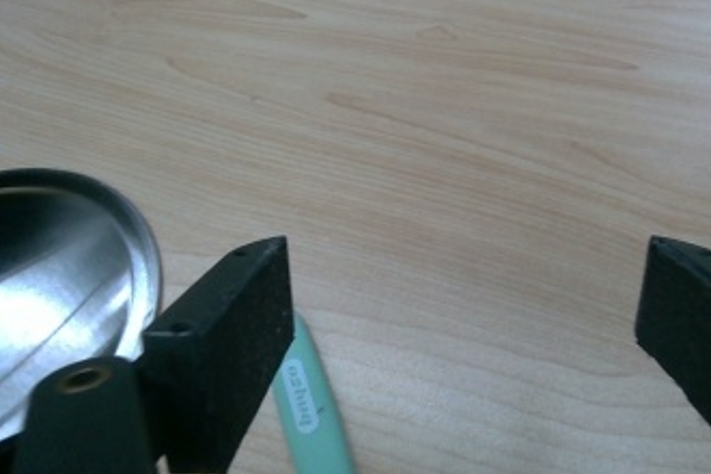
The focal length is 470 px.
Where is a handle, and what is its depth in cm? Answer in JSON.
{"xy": [311, 412], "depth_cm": 14.8}
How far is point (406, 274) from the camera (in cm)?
17.8
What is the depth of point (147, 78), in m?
0.23
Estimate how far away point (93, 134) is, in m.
0.21
